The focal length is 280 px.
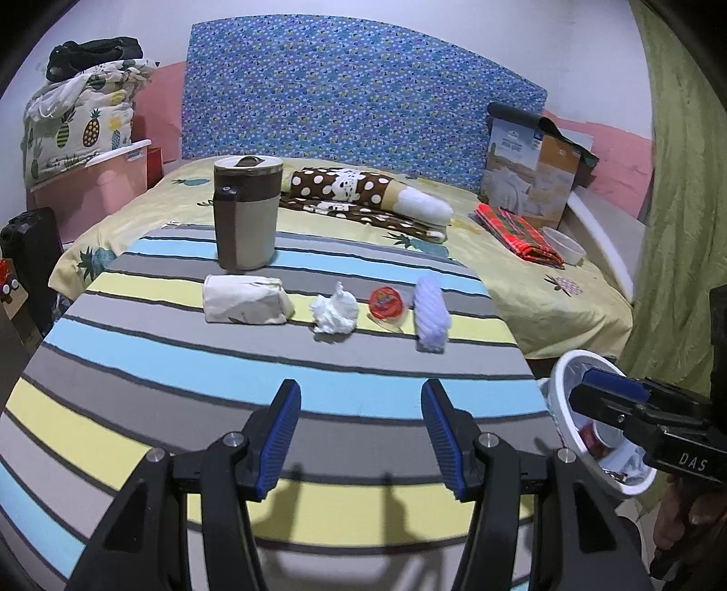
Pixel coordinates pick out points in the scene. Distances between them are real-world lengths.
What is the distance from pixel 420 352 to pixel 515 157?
48.39 inches

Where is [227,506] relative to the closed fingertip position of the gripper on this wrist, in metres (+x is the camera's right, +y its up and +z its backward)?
(-0.031, -0.011, 0.081)

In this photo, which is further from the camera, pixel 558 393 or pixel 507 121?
pixel 507 121

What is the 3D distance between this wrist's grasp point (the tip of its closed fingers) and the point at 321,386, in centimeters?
10.5

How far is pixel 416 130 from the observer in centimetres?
116.6

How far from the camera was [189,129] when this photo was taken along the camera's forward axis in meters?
1.003

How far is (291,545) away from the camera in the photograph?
124 mm

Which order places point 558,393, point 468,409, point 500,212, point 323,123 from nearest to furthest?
point 468,409 → point 558,393 → point 500,212 → point 323,123

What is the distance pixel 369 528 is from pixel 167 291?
31.6 cm

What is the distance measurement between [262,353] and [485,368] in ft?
0.740

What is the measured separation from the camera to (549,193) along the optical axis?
3.227 ft

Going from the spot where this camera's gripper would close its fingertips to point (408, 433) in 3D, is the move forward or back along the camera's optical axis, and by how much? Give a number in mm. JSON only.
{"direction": "forward", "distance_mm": 75}

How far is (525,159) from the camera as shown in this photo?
37.16 inches

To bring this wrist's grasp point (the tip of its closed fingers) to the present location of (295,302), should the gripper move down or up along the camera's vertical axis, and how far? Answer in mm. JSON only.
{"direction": "up", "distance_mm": 48}

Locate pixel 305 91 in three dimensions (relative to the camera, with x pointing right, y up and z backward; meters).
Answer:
(-0.255, 1.046, -0.997)

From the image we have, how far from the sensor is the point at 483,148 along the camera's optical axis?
1223 mm

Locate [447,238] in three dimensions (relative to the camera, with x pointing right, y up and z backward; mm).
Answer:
(252, 214, -757)

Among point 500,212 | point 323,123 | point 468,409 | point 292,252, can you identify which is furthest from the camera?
point 323,123

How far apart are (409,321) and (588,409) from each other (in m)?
0.220

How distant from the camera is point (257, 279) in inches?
10.12

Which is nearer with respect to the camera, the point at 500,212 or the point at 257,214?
the point at 257,214

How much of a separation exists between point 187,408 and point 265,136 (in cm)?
137.0

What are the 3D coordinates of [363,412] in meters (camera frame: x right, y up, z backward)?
(0.004, -0.079, -0.214)

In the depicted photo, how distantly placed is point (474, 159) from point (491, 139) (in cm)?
16.6

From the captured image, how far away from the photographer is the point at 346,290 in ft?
1.119

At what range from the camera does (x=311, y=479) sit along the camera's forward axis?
0.163m
